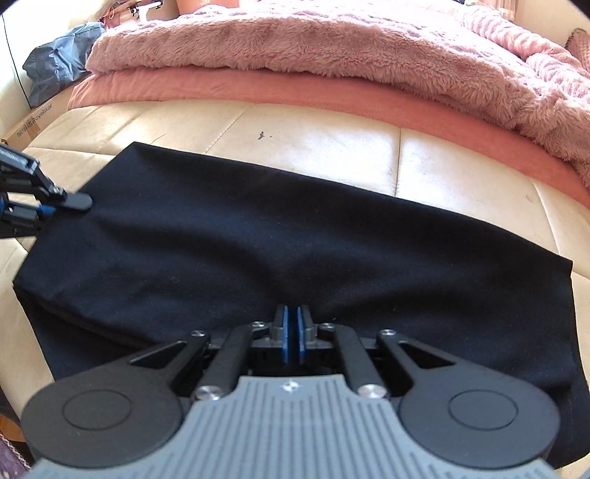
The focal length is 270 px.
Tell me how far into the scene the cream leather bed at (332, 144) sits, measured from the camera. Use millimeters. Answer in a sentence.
In this image, the depth of the cream leather bed at (332, 144) is roughly 263 mm.
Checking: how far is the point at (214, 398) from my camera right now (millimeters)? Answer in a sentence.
The point at (214, 398) appears at a camera distance of 54 mm.
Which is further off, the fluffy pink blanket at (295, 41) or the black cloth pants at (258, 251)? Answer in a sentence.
Given the fluffy pink blanket at (295, 41) and the black cloth pants at (258, 251), the farther one from the lens is the fluffy pink blanket.
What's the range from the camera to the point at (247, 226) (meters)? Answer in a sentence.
Seen from the camera, the point at (247, 226) lies at a depth of 0.183 m.
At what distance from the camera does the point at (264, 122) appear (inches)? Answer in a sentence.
Along the camera's viewing axis, the point at (264, 122) is 11.7 in out.
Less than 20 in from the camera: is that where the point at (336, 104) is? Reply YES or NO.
YES
